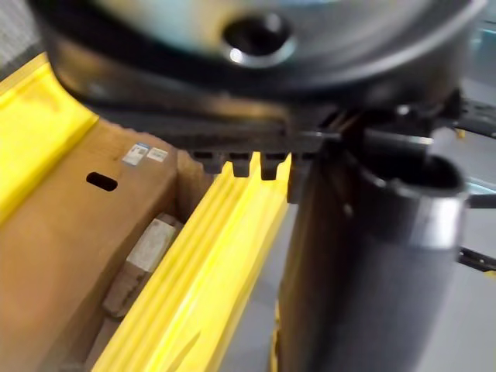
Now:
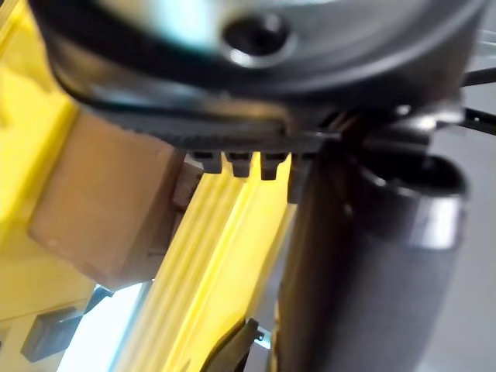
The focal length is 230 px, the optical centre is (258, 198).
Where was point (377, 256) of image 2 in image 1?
on the gripper
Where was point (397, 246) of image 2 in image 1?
on the gripper
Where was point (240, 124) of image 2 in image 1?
on the gripper
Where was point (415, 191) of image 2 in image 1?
on the gripper
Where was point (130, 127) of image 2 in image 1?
on the gripper
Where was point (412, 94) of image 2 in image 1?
on the gripper
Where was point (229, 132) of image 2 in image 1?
on the gripper
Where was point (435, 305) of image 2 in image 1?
on the gripper
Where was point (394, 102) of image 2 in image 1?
on the gripper
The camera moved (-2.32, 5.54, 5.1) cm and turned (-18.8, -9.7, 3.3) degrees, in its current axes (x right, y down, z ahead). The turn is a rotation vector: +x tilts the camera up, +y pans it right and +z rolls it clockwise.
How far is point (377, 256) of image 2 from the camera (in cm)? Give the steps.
Match in image 1: it moves with the camera, so can't triangulate
Estimated depth ~ 4.7 cm
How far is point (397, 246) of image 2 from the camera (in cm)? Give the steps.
Match in image 1: it moves with the camera, so can't triangulate
Estimated depth ~ 4.5 cm
